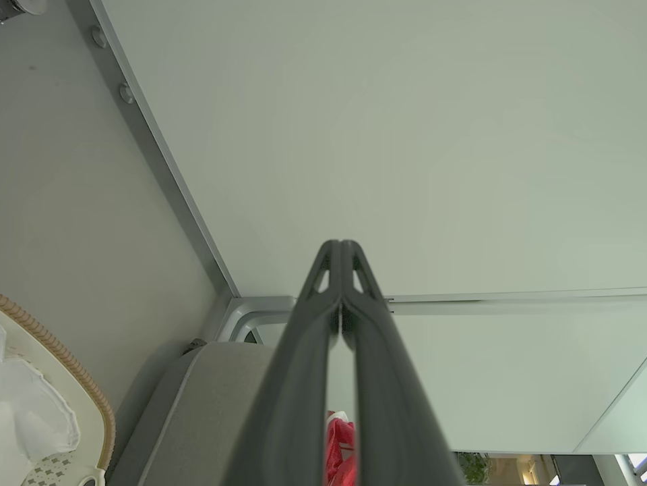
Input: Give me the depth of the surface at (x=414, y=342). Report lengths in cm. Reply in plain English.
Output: Around 93.5 cm.
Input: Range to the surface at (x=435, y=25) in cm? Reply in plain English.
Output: I'd estimate 46.0 cm.
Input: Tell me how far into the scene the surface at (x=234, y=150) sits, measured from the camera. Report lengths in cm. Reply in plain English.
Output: About 63.2 cm from the camera.
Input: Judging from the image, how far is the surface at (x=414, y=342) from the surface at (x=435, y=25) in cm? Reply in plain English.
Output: Straight line: 77.3 cm.
